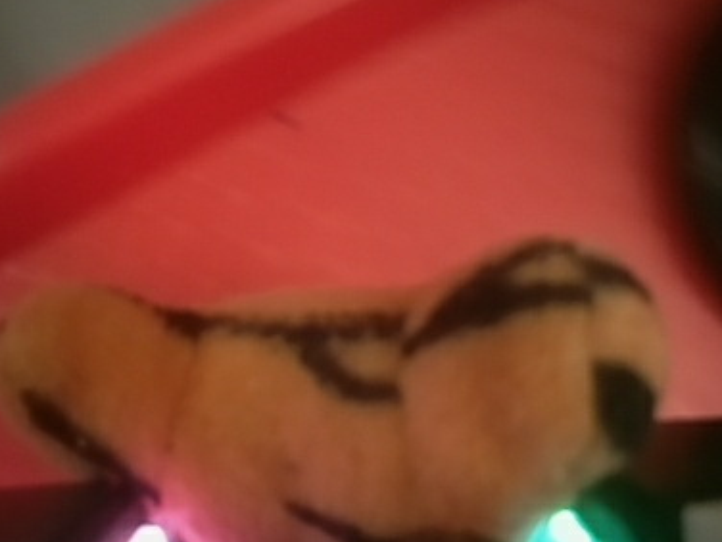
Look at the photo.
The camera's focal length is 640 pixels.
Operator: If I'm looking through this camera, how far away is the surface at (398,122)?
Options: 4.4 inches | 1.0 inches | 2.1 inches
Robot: 4.4 inches
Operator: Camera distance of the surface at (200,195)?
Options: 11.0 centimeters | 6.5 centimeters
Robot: 11.0 centimeters
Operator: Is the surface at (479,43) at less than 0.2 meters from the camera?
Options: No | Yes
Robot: Yes
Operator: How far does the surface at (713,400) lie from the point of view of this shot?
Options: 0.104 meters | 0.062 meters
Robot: 0.104 meters
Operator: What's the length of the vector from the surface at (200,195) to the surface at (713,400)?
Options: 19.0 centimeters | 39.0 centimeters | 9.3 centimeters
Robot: 9.3 centimeters
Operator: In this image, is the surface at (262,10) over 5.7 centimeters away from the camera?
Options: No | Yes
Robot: Yes
